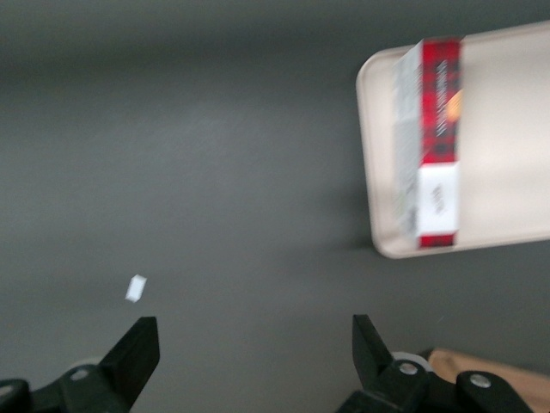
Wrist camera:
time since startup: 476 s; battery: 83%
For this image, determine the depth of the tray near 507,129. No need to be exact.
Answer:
42 centimetres
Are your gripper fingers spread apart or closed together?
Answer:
My gripper fingers are spread apart.
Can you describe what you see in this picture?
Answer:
A red and white box sits in a pale tray on a dark grey surface, with a small white scrap to the left and two black gripper fingers at the bottom edge.
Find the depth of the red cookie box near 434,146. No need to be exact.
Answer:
35 centimetres
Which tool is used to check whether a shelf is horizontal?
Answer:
A spirit level
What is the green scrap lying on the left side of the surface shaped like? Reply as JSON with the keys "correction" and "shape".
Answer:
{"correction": "the scrap is white, not green", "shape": "roughly rectangular"}
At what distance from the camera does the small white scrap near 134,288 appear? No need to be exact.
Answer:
50 centimetres
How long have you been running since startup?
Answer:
476 seconds
